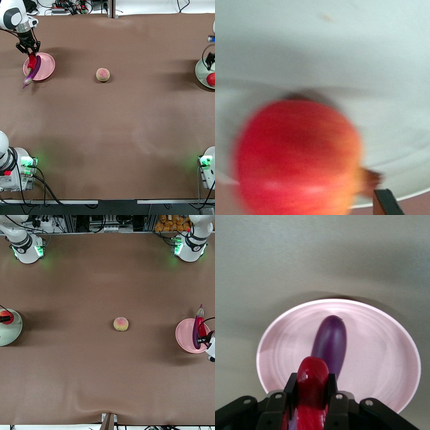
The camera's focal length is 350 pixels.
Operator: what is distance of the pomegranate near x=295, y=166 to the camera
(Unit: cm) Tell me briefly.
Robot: The pomegranate near x=295, y=166 sits about 18.1 centimetres away.
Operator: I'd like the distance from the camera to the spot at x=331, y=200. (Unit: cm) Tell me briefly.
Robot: Depth: 19.0 centimetres.
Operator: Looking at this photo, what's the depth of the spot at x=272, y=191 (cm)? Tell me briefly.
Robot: About 18.5 centimetres.
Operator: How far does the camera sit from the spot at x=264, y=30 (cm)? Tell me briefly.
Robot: That's 18.9 centimetres.
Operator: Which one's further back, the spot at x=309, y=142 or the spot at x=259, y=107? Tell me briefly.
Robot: The spot at x=259, y=107 is further away.
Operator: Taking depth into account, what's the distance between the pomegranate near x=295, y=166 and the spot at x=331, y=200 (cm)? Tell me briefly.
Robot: It's about 2.8 centimetres.
